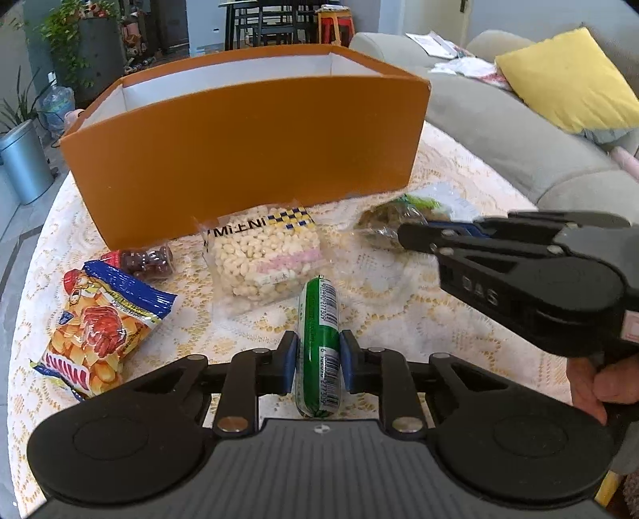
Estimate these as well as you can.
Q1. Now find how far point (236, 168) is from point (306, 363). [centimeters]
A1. Around 15.2 centimeters.

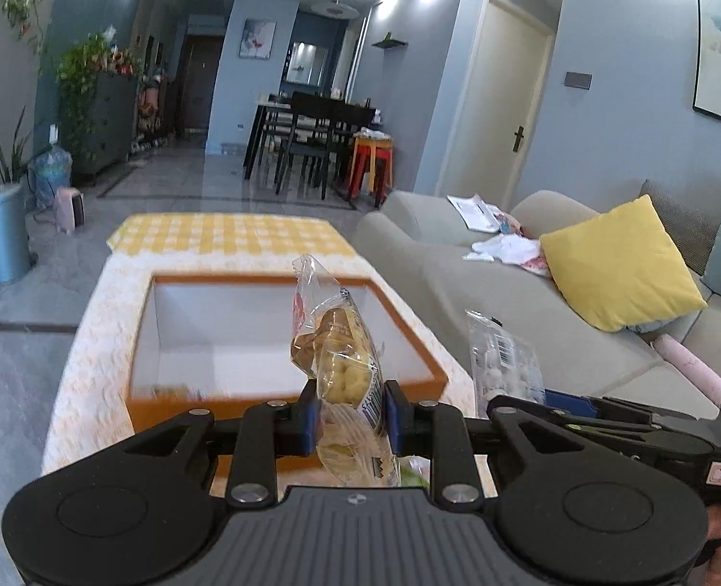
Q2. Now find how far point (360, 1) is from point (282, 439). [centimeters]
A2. Around 487.6 centimeters.

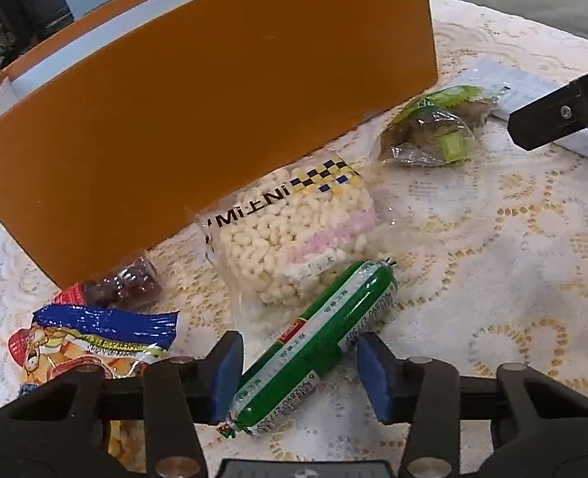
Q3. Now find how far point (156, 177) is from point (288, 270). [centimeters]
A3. Around 9.5 centimeters.

